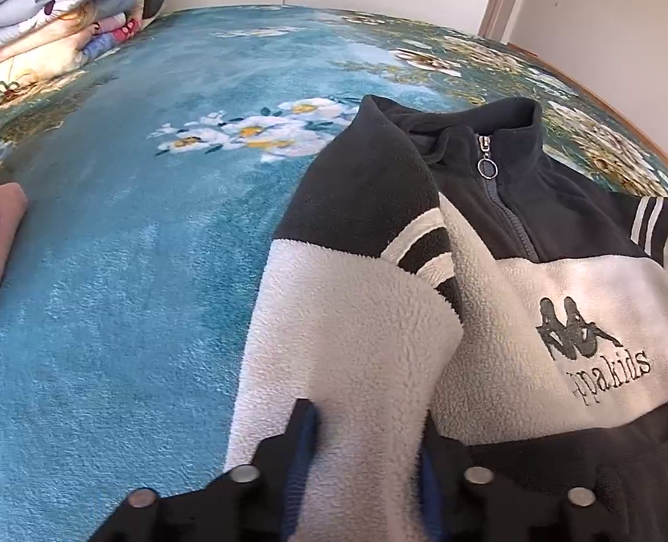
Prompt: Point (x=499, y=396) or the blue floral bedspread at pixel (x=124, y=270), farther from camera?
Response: the blue floral bedspread at pixel (x=124, y=270)

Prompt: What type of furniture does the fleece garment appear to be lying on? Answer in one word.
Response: Bed

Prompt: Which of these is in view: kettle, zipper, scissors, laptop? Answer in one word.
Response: Zipper

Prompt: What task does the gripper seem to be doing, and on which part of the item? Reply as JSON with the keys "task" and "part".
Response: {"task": "folding clothing", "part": "sleeve"}

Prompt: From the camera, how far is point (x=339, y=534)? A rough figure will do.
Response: 3 inches

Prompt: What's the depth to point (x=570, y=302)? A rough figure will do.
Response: 8 inches

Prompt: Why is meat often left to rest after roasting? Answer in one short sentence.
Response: Resting helps the meat keep its juices when it is cut.

